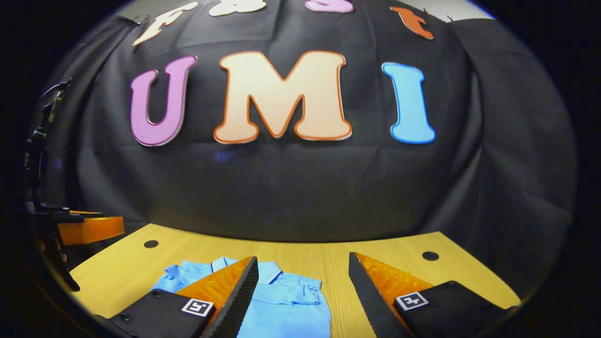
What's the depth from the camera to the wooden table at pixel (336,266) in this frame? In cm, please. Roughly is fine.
~39 cm
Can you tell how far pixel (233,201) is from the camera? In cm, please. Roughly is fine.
~48 cm
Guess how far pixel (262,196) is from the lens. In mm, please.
~475 mm
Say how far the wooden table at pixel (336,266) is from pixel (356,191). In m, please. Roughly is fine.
~0.23 m
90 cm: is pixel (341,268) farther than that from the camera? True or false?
false
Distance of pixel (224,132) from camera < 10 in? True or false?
false
